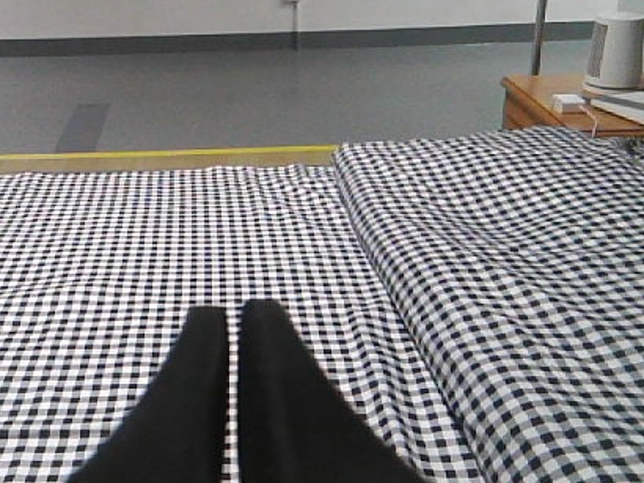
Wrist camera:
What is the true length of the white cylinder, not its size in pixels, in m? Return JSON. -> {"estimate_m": 0.18}
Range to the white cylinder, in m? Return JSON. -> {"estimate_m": 1.81}
